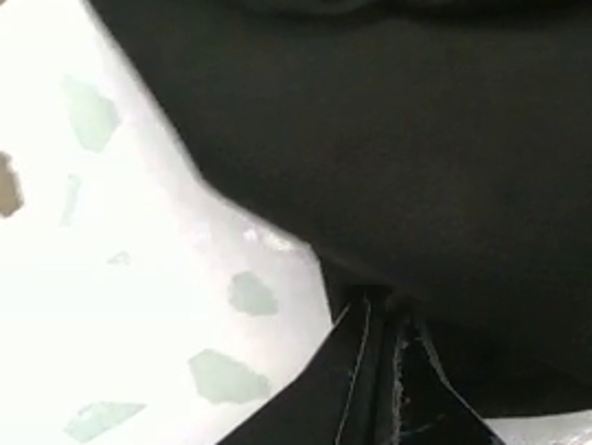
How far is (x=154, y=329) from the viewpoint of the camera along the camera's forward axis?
0.17 meters

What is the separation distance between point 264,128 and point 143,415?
0.06 m

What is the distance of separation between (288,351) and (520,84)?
0.223ft

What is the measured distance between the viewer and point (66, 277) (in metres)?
0.17

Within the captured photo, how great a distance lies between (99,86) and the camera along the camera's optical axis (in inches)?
6.82

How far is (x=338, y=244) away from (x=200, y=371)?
0.146 ft

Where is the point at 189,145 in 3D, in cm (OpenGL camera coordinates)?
(-1.8, 1.3, -15.1)

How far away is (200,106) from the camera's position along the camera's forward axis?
14.9cm

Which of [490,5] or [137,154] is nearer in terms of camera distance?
[490,5]

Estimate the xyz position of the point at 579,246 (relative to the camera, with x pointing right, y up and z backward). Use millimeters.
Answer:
(41, -4, -119)

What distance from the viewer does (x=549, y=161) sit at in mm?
123

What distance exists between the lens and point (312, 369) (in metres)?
0.12

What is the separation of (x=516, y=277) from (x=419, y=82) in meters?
0.04

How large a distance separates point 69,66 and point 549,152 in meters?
0.10

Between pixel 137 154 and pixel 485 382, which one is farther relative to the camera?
pixel 137 154

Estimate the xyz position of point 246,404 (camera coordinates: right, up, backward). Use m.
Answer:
(-0.009, -0.034, -0.164)

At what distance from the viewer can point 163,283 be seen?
0.17 m

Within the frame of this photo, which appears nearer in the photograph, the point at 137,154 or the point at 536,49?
the point at 536,49

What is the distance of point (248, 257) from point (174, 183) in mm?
20

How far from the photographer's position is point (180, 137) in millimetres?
152

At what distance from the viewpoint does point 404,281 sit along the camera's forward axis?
13.3 centimetres
